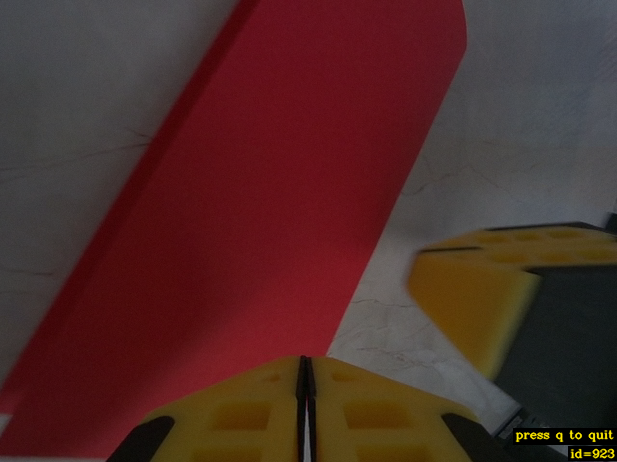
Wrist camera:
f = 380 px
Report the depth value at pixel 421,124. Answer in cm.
16.6 cm
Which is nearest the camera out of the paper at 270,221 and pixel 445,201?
the paper at 270,221
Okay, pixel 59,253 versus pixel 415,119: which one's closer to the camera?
pixel 59,253
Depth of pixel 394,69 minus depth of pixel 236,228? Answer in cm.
3.1 cm
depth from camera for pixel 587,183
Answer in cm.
37.4 cm
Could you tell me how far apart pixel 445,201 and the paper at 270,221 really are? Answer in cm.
11.4 cm
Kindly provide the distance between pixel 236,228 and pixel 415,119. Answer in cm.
9.6 cm
